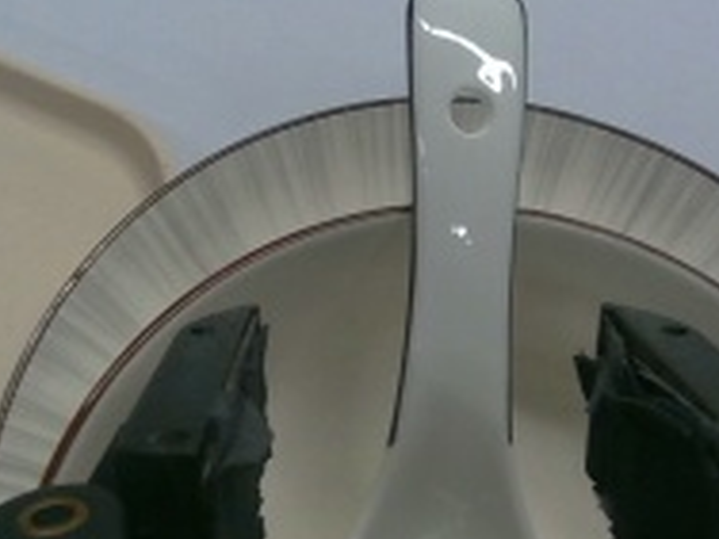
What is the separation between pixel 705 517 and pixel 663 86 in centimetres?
19.5

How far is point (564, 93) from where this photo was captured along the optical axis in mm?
239

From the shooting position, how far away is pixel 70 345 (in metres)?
0.160

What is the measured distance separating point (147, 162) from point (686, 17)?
0.167m

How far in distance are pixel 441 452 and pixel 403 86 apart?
5.38 inches

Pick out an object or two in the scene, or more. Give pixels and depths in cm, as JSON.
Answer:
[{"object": "white ceramic spoon", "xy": [449, 498], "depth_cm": 12.8}, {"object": "shallow white bowl", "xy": [694, 227], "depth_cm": 18.8}]

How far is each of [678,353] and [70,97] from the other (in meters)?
0.172

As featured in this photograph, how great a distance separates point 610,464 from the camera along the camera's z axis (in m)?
0.092

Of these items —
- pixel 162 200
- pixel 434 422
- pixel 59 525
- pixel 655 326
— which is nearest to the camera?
pixel 59 525

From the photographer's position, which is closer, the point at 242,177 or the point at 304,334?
the point at 304,334

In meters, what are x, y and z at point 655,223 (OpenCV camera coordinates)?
(0.068, -0.010, 0.191)

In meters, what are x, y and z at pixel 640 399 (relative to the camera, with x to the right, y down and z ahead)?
(0.029, 0.014, 0.086)

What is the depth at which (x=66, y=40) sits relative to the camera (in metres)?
0.238

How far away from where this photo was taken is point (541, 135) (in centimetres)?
19.4

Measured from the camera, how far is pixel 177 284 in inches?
7.04

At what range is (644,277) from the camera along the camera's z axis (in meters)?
0.123

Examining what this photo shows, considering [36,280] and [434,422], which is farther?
[36,280]

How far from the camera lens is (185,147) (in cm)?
22.2
